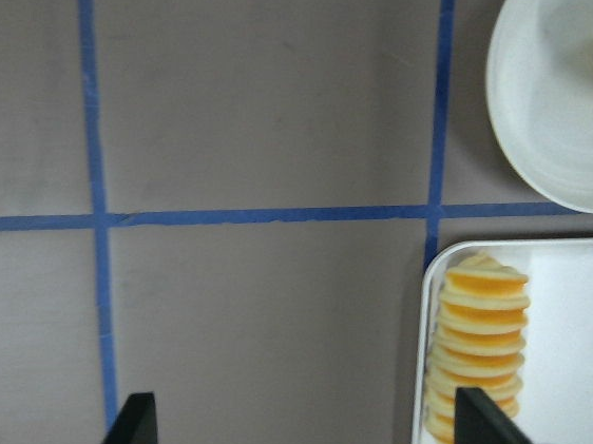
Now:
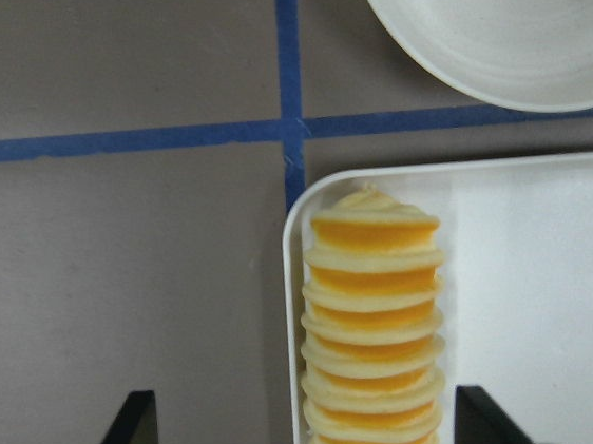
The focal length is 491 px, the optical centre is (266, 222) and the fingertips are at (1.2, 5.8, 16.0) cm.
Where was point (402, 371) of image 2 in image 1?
[500, 374]
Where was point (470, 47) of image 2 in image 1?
[550, 167]
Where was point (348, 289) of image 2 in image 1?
[471, 319]
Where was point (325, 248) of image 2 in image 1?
[458, 292]
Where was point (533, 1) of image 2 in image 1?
[591, 140]
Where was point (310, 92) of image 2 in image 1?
[448, 189]
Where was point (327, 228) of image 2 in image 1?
[460, 279]
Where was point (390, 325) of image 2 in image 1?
[496, 344]
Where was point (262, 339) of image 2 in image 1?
[397, 349]
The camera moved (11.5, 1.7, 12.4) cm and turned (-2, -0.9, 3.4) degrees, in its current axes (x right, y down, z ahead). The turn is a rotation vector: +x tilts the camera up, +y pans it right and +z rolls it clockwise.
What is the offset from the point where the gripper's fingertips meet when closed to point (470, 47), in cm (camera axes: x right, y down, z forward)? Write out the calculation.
In image 1: (550, 167)
Lens distortion: small
Without the rotation = (550, 167) rotated by (2, 0.9, -3.4) degrees = (558, 132)
Disparity in x = 558 - 470 = 88 px
Pixels from centre = 558 - 266 = 292 px
Depth = (focal length * move right - pixels from centre * move ahead) / disparity = (491 * 11.5 - 292 * 12.4) / 88 = (5646.5 - 3620.8) / 88 = 2025.7 / 88 = 23.0 cm
Right of the camera = (x - centre x) * depth / focal length = (470 - 266) * 23.0 / 491 = 9.6 cm
Down from the camera = (y - centre y) * depth / focal length = (47 - 222) * 23.0 / 491 = -8.2 cm
From the fingertips = (right, down, depth) - fingertips = (9.6, -8.2, 23.0) - (1.2, 5.8, 16.0) = (8.4, -14.0, 7.0) cm
Is that point where the fingertips would close? no
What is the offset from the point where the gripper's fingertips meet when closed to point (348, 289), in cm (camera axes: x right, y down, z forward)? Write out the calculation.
In image 1: (471, 319)
Lens distortion: small
Without the rotation = (471, 319) rotated by (2, 0.9, -3.4) degrees = (484, 289)
Disparity in x = 484 - 348 = 136 px
Pixels from centre = 484 - 266 = 218 px
Depth = (focal length * move right - pixels from centre * move ahead) / disparity = (491 * 11.5 - 218 * 12.4) / 136 = (5646.5 - 2703.2) / 136 = 2943.3 / 136 = 21.6 cm
Right of the camera = (x - centre x) * depth / focal length = (348 - 266) * 21.6 / 491 = 3.6 cm
Down from the camera = (y - centre y) * depth / focal length = (289 - 222) * 21.6 / 491 = 2.9 cm
From the fingertips = (right, down, depth) - fingertips = (3.6, 2.9, 21.6) - (1.2, 5.8, 16.0) = (2.4, -2.9, 5.6) cm
Is that point where the fingertips would close? no
